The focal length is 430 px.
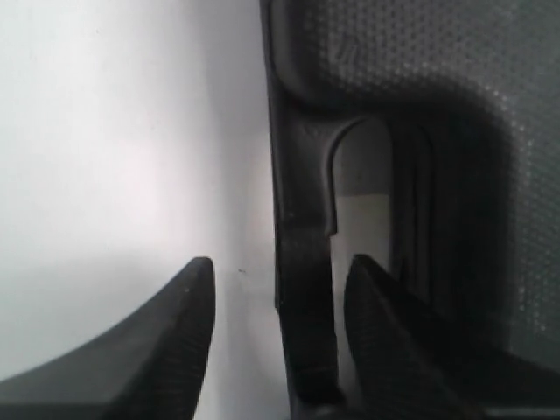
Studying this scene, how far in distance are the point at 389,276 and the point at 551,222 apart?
3.6 centimetres

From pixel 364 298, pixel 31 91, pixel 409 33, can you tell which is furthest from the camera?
pixel 31 91

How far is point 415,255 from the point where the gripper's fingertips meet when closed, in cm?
4.0

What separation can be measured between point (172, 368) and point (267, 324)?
80 millimetres

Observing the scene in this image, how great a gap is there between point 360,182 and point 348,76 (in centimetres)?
6.8

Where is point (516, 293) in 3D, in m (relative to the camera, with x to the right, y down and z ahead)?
(0.053, 0.023, 0.097)

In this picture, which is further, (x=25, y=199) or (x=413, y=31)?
(x=25, y=199)

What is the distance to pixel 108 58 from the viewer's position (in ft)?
0.433

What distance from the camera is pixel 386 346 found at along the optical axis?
8.8 centimetres

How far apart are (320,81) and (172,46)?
67 mm

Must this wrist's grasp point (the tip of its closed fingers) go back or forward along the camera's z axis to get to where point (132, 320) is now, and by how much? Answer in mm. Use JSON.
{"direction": "back", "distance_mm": 38}

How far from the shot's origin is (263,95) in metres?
0.139

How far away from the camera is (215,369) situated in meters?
0.157

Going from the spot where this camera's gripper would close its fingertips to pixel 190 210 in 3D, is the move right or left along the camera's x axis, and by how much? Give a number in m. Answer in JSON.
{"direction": "left", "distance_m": 0.031}

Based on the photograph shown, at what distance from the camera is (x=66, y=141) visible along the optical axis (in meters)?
0.136

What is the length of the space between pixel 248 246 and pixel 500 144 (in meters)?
0.086

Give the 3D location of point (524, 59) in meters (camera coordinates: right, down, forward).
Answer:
(0.049, -0.026, 0.087)

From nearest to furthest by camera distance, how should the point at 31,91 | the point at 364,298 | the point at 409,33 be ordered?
the point at 409,33
the point at 364,298
the point at 31,91

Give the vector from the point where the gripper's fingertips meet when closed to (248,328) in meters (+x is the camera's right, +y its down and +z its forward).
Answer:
(-0.012, 0.018, 0.036)

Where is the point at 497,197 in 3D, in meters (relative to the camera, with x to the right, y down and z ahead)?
(0.048, 0.001, 0.095)

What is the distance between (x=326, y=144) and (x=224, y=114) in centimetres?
4.5

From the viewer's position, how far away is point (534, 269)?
9.6cm

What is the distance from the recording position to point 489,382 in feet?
0.196

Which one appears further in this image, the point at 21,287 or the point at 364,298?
the point at 21,287

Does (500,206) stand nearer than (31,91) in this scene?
Yes

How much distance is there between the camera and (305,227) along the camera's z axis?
0.112 meters

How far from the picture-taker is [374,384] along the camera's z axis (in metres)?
0.096
